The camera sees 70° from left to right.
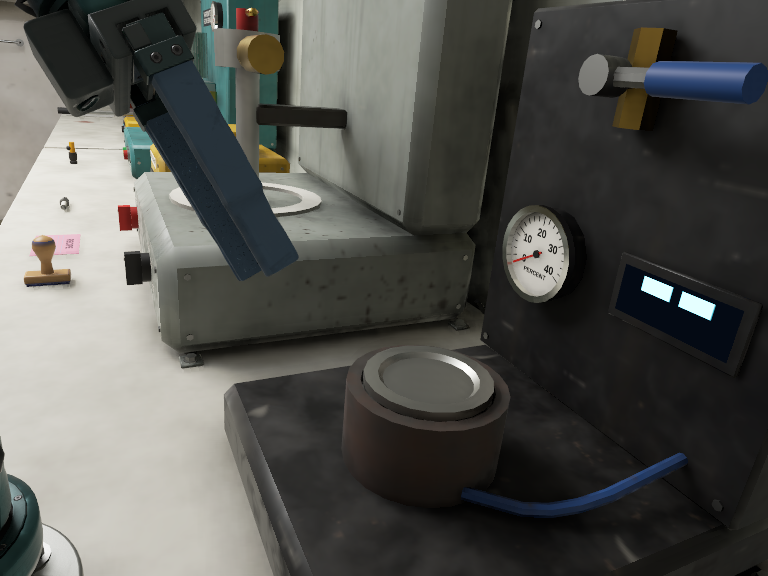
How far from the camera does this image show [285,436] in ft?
1.507

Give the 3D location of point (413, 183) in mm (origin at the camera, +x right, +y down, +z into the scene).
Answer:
(40, -141, 744)

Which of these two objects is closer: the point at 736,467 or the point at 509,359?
the point at 736,467

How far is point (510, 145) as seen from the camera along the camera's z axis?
82.2 centimetres

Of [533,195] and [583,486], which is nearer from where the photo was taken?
[583,486]

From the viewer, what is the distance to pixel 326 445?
453 millimetres

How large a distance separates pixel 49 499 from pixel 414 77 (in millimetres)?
598

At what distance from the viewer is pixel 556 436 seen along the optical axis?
493 millimetres

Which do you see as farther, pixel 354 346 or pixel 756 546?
pixel 354 346

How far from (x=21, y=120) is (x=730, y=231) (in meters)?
4.731

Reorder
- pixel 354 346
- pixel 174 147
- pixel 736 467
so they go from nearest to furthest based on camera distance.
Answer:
pixel 174 147 < pixel 736 467 < pixel 354 346

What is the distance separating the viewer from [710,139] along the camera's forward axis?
387 millimetres

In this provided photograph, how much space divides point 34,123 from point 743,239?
472.8cm

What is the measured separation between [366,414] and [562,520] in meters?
0.161

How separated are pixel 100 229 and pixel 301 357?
0.684 metres

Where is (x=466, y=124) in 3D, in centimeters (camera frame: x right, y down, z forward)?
(11.0, -21.7, 73.2)

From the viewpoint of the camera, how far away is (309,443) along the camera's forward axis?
1.488 ft

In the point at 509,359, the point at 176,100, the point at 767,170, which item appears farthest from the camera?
the point at 509,359

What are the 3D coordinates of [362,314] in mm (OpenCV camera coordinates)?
(-30, 37, 769)

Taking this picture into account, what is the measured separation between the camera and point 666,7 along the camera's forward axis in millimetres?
408

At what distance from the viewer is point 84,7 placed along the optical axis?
8.86 inches

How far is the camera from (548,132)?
0.528 metres

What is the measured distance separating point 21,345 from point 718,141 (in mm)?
760
